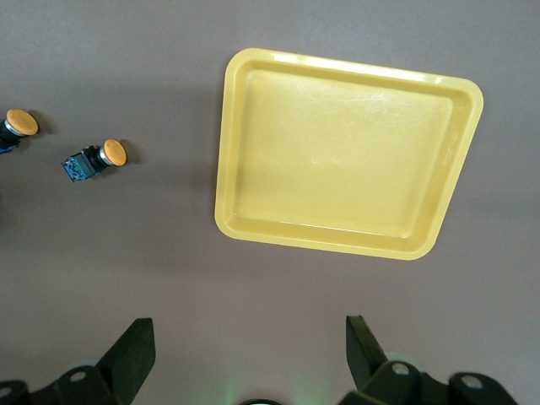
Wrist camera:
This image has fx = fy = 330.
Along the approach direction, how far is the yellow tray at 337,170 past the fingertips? 321 mm.
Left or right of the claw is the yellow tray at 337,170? The yellow tray at 337,170? right.
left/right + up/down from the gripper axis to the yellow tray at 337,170 The gripper should go 108 mm to the right and 72 mm up.
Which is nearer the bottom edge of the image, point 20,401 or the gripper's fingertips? Point 20,401 is closer to the bottom edge than the gripper's fingertips.
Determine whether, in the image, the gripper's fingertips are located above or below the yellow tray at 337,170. The gripper's fingertips appear below the yellow tray at 337,170 in the image.
